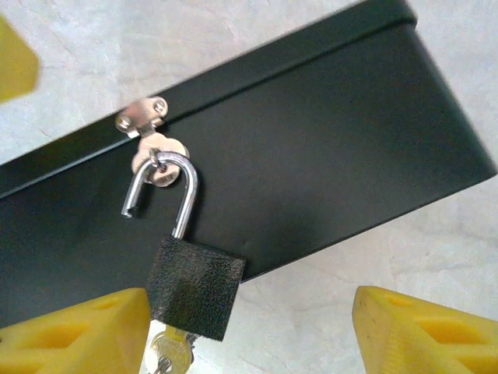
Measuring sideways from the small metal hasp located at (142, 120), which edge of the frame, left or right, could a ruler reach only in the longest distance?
right
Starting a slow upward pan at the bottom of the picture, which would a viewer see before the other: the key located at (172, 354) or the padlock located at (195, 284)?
the key
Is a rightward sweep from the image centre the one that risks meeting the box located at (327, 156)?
yes
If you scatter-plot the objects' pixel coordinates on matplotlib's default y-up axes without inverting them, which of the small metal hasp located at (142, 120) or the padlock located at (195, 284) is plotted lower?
the small metal hasp
